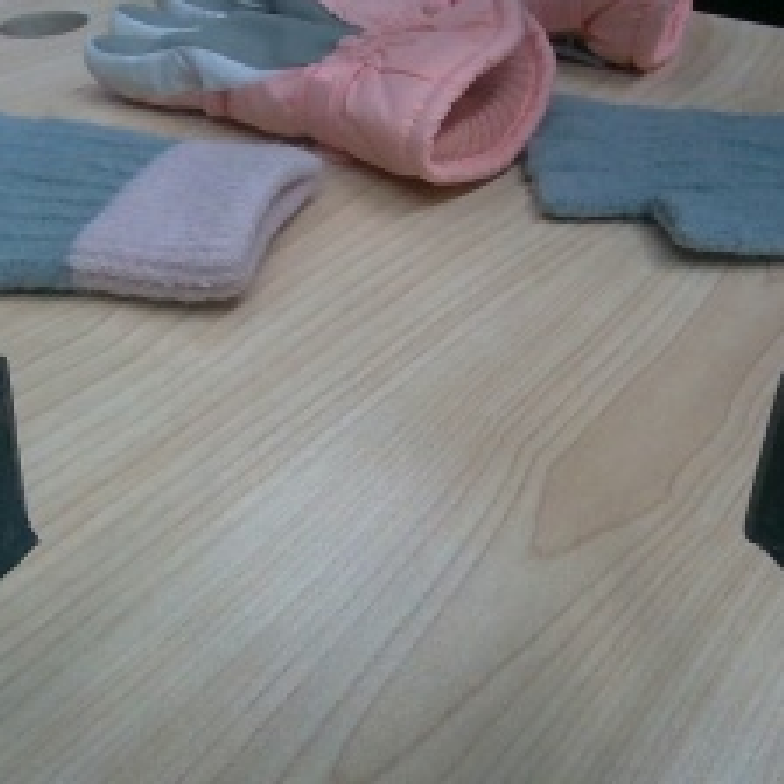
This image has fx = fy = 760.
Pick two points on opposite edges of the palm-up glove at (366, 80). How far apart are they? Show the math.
True size ≈ 19.0 cm
Endpoints: (88, 63), (546, 92)
Apparent size = sqrt((546 - 88)^2 + (92 - 63)^2) = 459 px
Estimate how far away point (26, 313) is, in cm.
21.6
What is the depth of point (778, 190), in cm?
24.0
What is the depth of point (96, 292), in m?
0.223
